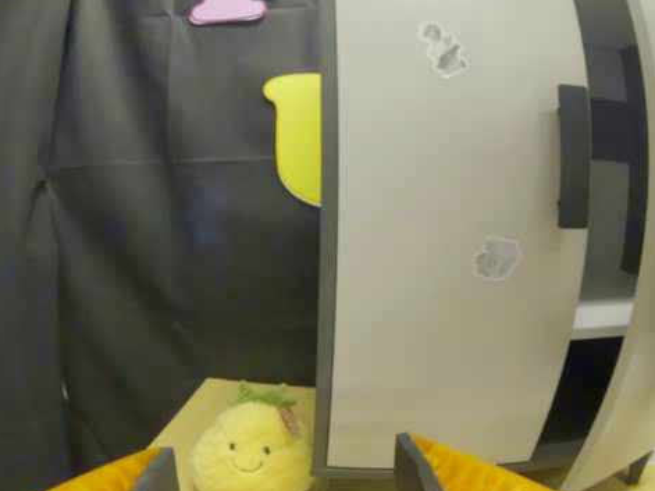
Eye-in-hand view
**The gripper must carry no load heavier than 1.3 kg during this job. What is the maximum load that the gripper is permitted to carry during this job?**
The maximum permitted load is 1.3 kg.

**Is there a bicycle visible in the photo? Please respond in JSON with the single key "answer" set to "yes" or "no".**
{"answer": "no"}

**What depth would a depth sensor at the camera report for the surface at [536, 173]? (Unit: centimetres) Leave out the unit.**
40.7

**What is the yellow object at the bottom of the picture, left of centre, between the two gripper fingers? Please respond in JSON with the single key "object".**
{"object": "plush toy"}

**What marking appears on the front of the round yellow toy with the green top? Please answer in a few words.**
A simple smiling face.

